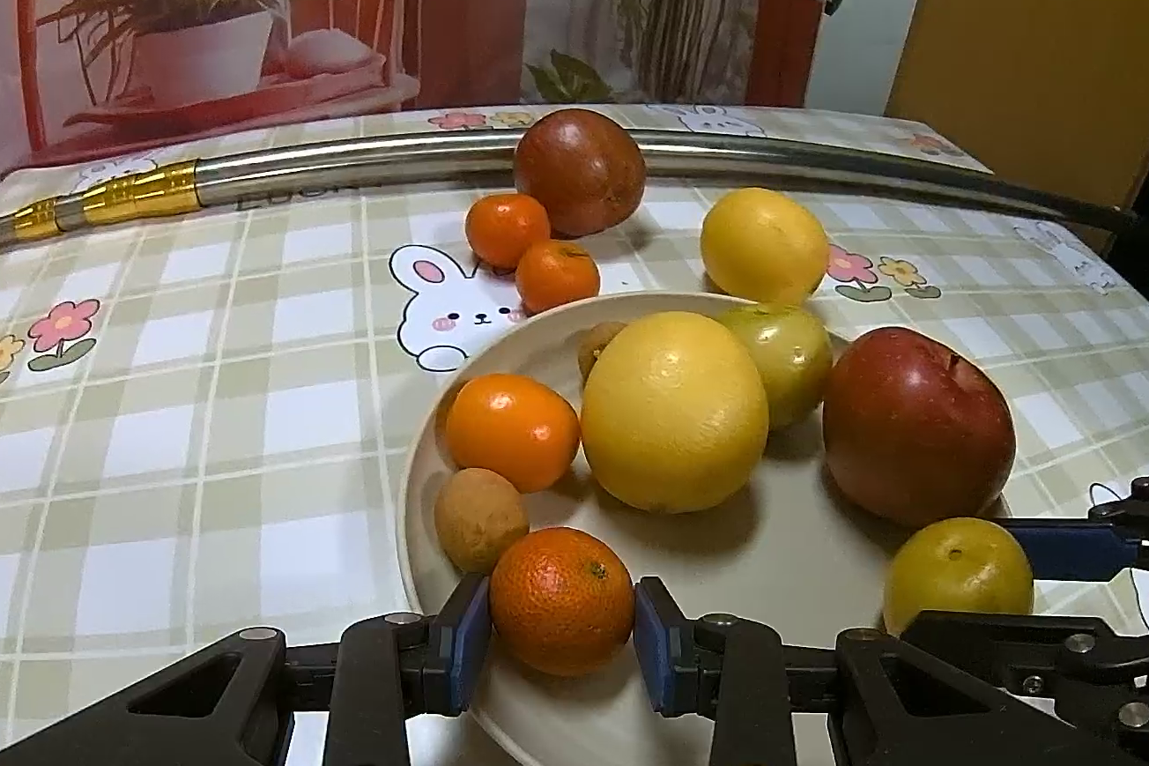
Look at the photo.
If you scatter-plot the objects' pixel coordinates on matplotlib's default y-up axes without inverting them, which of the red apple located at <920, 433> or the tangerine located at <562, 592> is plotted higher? the tangerine
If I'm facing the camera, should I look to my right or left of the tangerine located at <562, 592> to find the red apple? left
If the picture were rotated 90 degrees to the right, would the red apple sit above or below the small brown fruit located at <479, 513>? below
